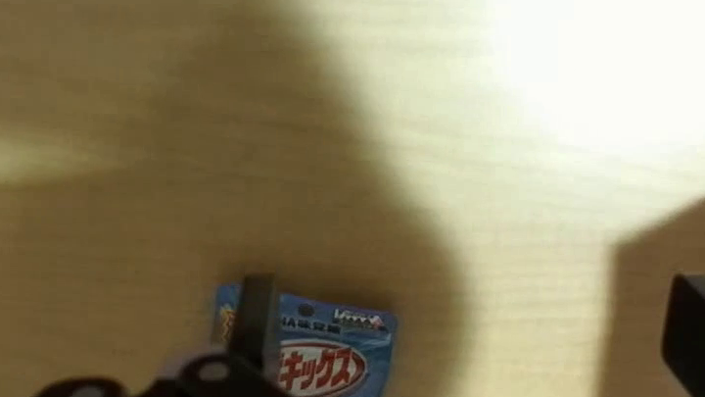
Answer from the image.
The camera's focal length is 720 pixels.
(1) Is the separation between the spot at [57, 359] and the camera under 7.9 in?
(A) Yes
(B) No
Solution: (B)
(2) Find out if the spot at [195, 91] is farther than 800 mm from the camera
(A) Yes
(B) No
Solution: (B)
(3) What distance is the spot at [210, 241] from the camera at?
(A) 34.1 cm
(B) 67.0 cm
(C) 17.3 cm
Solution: (A)
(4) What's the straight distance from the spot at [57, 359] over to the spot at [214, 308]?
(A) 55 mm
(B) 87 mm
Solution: (B)
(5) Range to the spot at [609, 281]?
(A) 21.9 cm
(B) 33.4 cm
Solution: (B)
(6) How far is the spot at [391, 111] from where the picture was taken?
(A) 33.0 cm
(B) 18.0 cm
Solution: (A)
